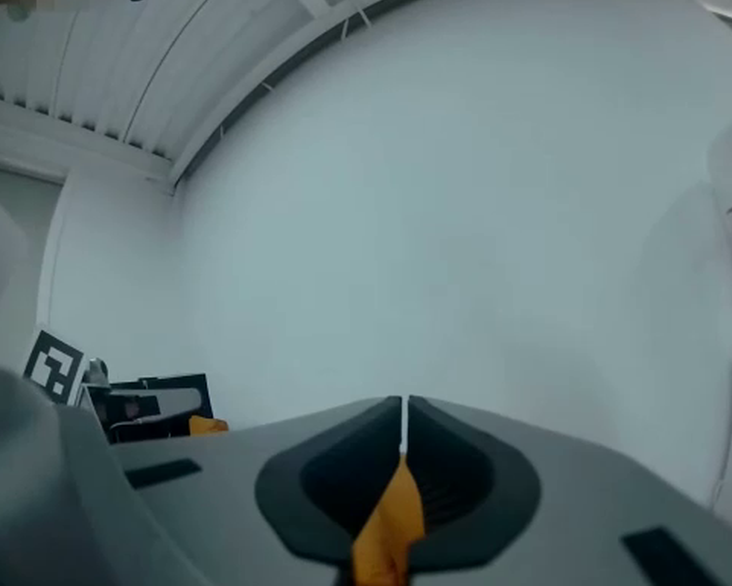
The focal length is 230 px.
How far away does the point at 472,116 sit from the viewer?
20.39 inches

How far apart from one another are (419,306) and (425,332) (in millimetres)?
68

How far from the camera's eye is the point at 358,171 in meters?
0.714

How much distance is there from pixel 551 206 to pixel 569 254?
124 millimetres

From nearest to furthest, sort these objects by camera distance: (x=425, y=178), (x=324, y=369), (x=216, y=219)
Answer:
(x=425, y=178), (x=324, y=369), (x=216, y=219)

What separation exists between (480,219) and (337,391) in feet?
2.110

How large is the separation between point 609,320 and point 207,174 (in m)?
2.293

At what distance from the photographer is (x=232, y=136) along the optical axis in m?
1.359

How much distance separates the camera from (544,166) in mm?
417

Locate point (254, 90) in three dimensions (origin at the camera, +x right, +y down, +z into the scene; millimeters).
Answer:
(-810, -1357, 1211)

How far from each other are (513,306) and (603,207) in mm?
326

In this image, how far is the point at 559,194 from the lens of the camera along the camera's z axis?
1.309 feet

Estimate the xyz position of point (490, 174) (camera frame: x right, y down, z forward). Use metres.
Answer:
(0.311, -0.305, 0.490)

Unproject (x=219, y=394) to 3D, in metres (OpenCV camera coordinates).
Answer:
(-0.799, 0.546, 1.117)

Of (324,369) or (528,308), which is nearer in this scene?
(528,308)

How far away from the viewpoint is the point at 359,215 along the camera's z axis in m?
0.694

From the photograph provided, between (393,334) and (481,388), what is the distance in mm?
262

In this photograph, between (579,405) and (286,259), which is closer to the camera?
(579,405)

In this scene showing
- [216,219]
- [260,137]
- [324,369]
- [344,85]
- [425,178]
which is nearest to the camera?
[425,178]

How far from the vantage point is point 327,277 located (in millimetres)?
743

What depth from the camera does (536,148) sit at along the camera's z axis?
42.5cm

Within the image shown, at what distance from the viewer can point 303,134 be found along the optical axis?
2.946 ft

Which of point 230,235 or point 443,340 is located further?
point 230,235
